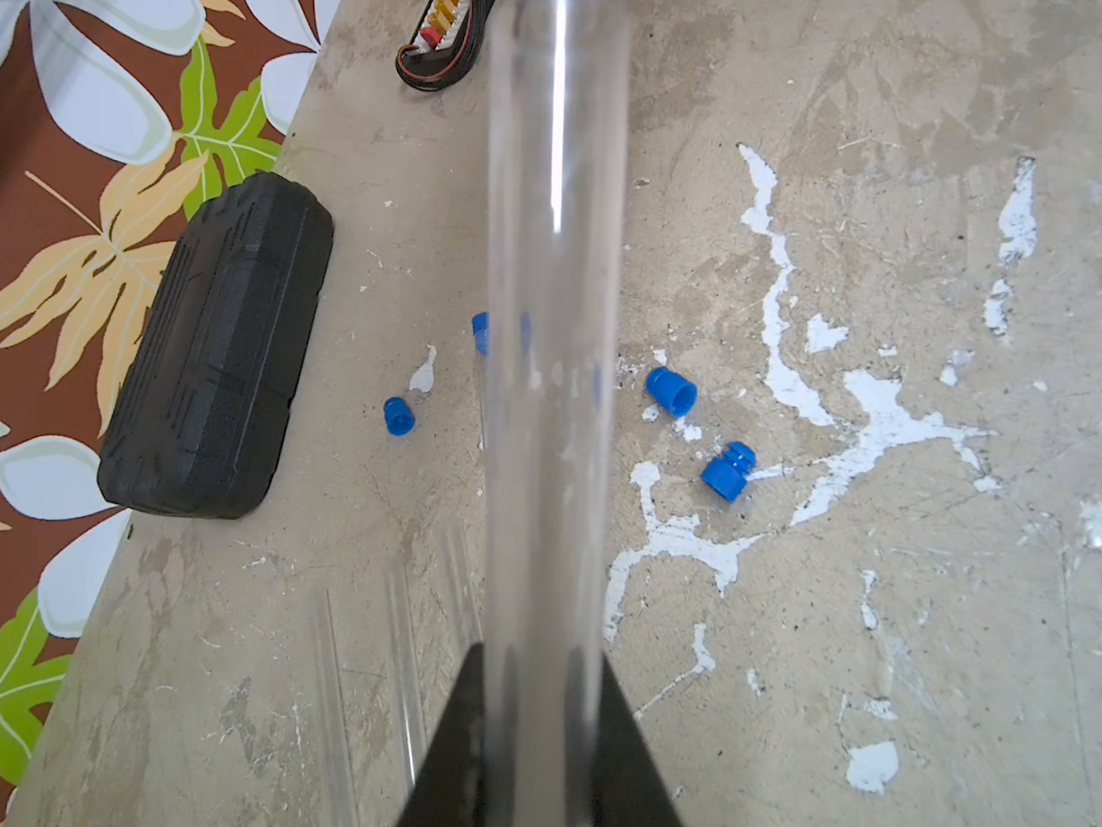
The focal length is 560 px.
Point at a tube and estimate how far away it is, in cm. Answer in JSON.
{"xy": [561, 31], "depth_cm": 5.3}
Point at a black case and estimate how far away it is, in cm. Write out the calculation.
Pixel: (192, 444)
Edges: (170, 515), (281, 176)
Apparent size = sqrt((281 - 170)**2 + (515 - 176)**2) = 357 px
True size ~ 24.1 cm
Depth = focal length * true size / apparent size = 560 * 24.1 / 357 = 37.8 cm
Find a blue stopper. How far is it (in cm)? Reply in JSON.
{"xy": [671, 389], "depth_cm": 24.4}
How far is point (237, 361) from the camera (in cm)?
38.2
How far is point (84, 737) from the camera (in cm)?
42.0
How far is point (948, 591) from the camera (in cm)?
18.1
